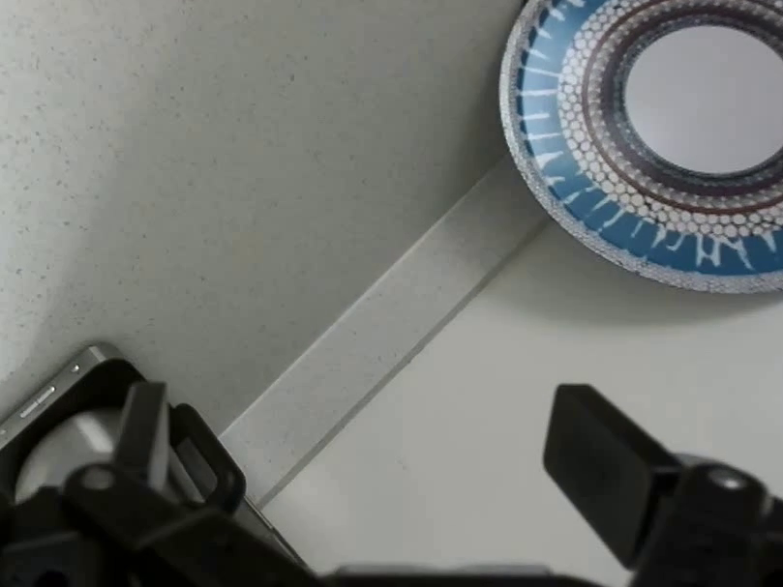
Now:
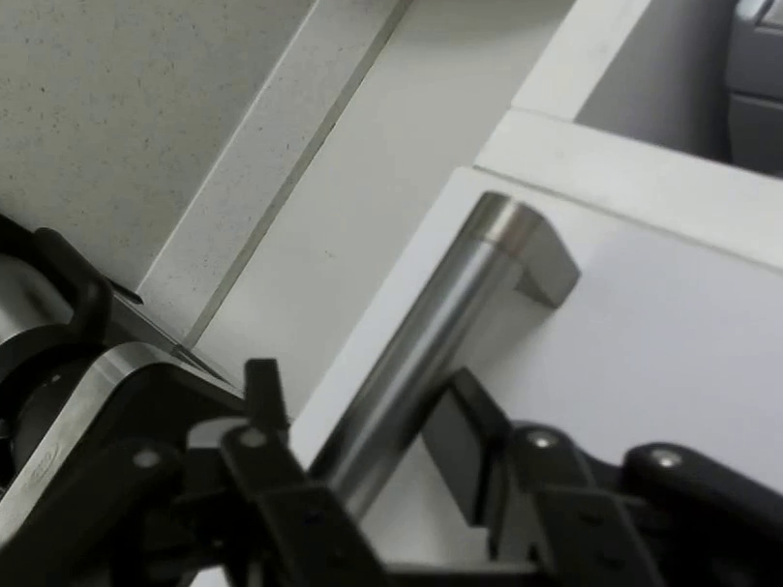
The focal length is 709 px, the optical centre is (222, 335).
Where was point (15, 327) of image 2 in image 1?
hidden
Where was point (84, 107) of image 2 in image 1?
[227, 295]
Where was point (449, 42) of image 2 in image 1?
[536, 312]
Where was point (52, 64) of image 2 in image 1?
[217, 260]
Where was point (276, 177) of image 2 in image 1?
[363, 381]
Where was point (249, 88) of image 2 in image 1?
[352, 296]
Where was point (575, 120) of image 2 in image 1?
out of view
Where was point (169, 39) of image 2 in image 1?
[307, 251]
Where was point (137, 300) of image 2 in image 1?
hidden
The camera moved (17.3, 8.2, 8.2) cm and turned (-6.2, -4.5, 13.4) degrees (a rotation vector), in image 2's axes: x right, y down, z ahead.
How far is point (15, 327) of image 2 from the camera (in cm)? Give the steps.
Same point in image 1: hidden, so can't triangulate
Depth ≈ 53.2 cm
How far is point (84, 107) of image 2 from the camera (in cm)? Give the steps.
Same point in image 1: (227, 295)
Lens distortion: small
Without the rotation = (227, 295) rotated by (6.2, 4.5, -13.4) degrees = (264, 211)
Disparity in x = 264 − 84 = 180 px
Pixels from centre = 264 − 222 = 42 px
Depth = (focal length × move right − pixels from centre × move ahead) ÷ disparity = (709 × 17.3 − 42 × 8.2) ÷ 180 = (12265.7 − 344.4) ÷ 180 = 11921.3 ÷ 180 = 66.2 cm
